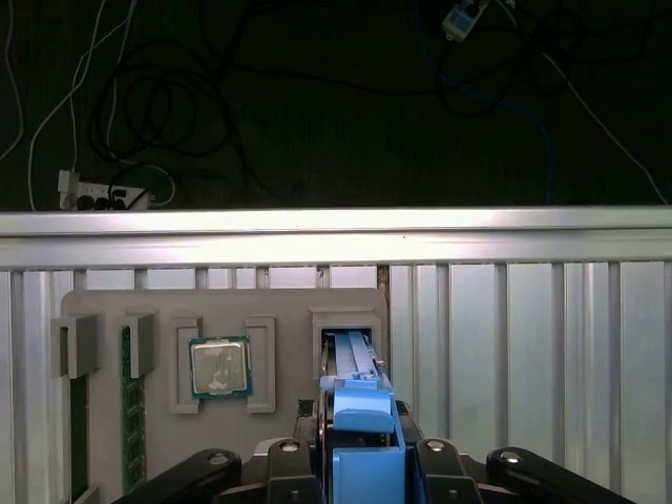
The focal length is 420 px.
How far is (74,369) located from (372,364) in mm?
182

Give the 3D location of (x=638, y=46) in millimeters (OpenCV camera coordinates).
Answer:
(835, -581, 1132)

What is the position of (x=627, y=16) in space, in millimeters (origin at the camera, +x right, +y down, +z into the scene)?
(798, -661, 1127)

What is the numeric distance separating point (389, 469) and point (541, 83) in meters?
1.265

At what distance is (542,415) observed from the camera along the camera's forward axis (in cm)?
28.1

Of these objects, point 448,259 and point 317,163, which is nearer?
point 448,259

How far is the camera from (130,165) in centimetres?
108.9

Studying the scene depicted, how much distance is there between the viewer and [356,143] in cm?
110.2

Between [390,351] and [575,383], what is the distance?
0.429 feet

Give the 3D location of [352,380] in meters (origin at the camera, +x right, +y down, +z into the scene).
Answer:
(0.006, 0.044, 0.147)

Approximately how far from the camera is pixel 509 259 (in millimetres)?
280

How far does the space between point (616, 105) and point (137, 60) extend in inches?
51.50

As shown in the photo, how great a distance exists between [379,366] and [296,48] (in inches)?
43.50

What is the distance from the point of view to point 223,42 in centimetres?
108.8

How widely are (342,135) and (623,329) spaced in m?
0.916

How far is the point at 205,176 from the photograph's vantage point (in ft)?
3.578

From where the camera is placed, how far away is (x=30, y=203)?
1088 mm

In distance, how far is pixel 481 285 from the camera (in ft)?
0.917

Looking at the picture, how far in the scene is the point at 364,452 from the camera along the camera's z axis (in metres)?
0.116

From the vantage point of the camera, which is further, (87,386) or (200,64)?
(200,64)
